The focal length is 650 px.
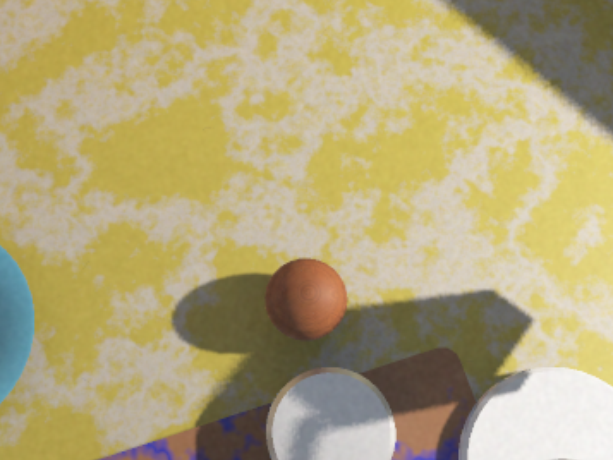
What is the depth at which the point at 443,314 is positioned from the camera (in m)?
0.478

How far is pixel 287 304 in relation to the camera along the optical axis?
0.420 m

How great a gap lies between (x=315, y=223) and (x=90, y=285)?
173 millimetres

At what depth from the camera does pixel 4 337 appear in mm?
442

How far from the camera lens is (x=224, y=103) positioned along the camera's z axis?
51.1 cm

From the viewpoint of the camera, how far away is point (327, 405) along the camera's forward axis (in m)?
0.418

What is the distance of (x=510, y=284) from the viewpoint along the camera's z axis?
0.488m

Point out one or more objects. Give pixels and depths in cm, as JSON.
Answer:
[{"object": "ball", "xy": [306, 299], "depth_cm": 41.7}, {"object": "can", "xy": [330, 433], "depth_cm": 41.4}]

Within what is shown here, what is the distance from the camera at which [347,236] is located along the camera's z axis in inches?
19.26

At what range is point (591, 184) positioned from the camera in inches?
20.21

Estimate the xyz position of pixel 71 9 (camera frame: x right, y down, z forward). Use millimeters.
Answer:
(-189, -176, 524)

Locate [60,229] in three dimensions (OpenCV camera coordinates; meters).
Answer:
(-0.184, -0.001, 0.475)
